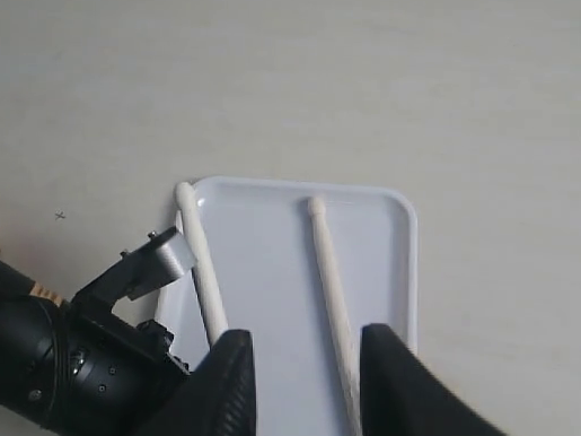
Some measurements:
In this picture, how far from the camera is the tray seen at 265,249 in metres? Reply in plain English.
Close to 0.459 metres.
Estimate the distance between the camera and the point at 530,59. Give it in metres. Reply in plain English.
Its depth is about 0.528 metres.
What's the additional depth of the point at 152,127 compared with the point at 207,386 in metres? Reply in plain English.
I'd say 0.427 metres.
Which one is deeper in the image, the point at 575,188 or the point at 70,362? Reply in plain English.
the point at 575,188
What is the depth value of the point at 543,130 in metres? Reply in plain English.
Estimated at 0.494 metres.
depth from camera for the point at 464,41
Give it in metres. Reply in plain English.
I'd say 0.542 metres.
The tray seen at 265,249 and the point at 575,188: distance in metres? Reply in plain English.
About 0.265 metres apart.
